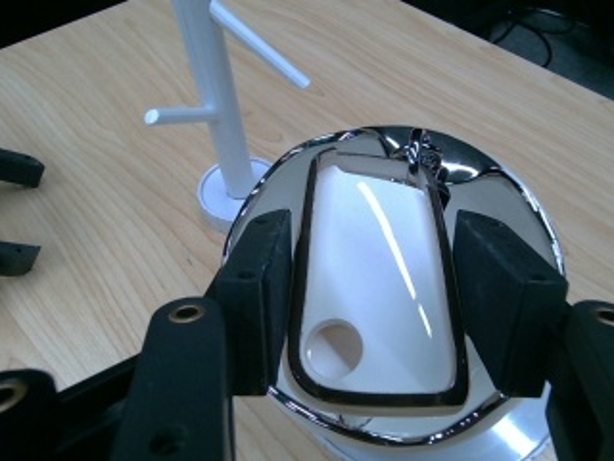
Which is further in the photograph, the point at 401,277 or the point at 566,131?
the point at 566,131

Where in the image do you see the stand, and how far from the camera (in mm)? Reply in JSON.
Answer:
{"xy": [221, 116], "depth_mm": 227}

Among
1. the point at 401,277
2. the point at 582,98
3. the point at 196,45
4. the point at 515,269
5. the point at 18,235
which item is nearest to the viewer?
the point at 515,269

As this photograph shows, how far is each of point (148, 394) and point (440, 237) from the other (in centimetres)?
7.6

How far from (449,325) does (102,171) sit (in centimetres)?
30.5

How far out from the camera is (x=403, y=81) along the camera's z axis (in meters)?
0.368

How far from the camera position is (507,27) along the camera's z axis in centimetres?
155.7

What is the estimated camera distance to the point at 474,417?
119 mm

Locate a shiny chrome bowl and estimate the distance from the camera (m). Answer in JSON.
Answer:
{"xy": [528, 212], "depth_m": 0.150}

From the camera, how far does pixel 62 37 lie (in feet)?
1.433

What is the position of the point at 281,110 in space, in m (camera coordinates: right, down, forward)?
(-0.021, -0.101, 0.354)

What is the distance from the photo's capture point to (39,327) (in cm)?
25.3

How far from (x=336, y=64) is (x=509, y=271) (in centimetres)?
35.4

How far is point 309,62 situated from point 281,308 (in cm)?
35.0

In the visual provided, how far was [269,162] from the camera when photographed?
304mm

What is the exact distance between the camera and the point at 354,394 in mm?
83

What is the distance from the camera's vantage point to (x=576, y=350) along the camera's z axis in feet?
0.206

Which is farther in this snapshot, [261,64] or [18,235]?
[261,64]

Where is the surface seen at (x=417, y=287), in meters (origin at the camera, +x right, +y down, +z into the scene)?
(0.025, 0.013, 0.094)
